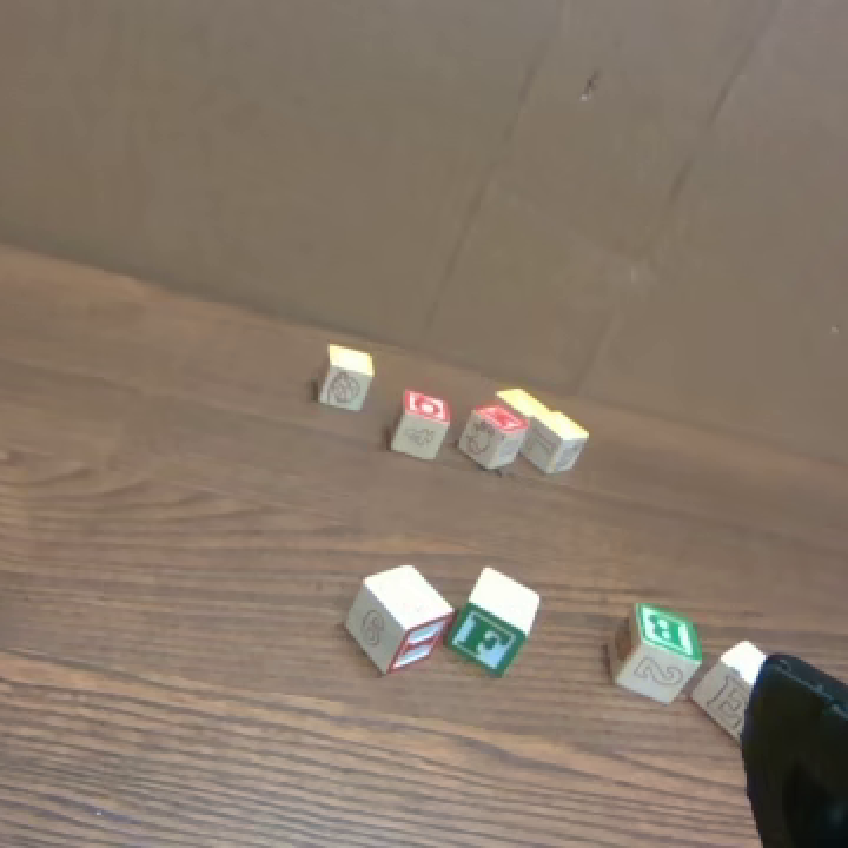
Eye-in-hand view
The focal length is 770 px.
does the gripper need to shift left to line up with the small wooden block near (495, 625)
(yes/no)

No

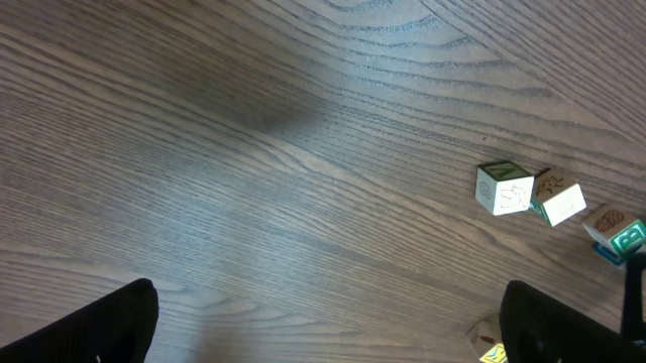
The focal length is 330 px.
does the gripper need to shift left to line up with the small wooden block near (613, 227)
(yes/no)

No

